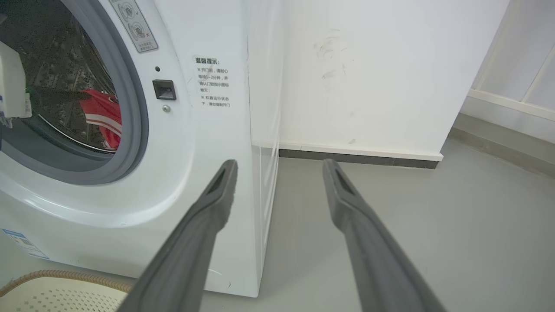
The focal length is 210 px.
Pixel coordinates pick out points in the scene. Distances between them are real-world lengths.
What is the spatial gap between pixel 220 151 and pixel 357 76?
0.672 m

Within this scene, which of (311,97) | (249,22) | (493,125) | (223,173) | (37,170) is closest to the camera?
(223,173)

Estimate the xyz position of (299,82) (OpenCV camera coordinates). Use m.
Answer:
(0.089, -0.264, 0.791)

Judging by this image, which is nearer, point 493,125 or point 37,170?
point 37,170

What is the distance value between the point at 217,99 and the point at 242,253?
278 mm

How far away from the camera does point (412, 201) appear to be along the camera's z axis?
76.0cm

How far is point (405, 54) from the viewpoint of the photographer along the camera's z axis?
27.48 inches

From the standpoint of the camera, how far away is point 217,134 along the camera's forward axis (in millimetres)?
240

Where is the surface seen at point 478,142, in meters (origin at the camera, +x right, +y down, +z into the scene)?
(1.026, -0.055, 1.045)

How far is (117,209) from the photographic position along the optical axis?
14.67 inches

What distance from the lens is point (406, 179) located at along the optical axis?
0.856 meters

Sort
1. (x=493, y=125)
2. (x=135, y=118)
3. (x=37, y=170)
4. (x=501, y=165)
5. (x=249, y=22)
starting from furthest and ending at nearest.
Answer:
(x=493, y=125) > (x=501, y=165) > (x=37, y=170) > (x=135, y=118) > (x=249, y=22)

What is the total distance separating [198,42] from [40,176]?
0.406 m

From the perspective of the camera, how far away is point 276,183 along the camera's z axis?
2.728ft

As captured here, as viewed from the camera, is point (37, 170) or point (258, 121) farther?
point (37, 170)

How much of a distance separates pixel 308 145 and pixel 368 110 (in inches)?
10.81

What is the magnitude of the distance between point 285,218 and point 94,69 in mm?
695

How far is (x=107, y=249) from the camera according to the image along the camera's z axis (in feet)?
1.393

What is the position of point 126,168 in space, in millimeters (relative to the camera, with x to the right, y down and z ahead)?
(-219, 22, 310)

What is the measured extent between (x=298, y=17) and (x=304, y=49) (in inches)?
3.85

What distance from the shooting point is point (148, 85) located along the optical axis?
0.782 ft

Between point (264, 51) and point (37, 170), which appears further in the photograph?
point (37, 170)

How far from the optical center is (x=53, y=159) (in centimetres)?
35.2
